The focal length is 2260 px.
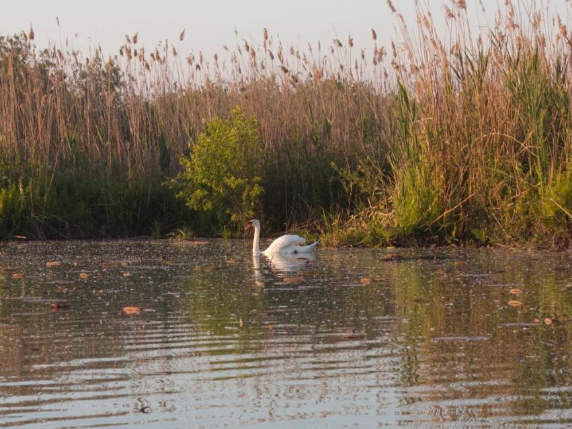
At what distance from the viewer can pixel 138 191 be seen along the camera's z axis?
1117 inches

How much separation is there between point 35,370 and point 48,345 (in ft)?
4.40

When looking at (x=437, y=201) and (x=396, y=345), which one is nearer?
(x=396, y=345)

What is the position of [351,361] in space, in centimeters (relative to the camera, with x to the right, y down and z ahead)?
(29, 64, 989)

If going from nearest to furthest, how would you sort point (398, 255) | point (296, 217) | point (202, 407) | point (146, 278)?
1. point (202, 407)
2. point (146, 278)
3. point (398, 255)
4. point (296, 217)

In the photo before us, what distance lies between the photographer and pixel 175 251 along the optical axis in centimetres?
2325

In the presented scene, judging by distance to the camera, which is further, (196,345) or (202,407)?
(196,345)

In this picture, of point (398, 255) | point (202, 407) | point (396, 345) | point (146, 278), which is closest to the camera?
point (202, 407)

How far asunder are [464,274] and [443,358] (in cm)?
786

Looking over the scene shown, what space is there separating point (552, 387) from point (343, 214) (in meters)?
18.0

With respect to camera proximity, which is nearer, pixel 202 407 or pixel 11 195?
pixel 202 407

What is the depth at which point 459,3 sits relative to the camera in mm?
24427

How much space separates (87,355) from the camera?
1047 centimetres

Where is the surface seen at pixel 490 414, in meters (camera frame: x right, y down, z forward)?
(0.70, 0.68, 7.69)

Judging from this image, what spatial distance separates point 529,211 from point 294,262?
3.08 m

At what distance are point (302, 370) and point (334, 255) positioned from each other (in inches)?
499

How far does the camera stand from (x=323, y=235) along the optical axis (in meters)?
24.7

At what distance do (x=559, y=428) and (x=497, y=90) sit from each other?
650 inches

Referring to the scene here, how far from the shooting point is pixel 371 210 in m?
25.3

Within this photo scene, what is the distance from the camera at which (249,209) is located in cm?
2686

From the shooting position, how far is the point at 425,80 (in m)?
24.3

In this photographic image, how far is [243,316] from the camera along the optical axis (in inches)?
514

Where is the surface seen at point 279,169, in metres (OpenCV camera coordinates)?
(-0.07, -0.55, 27.60)
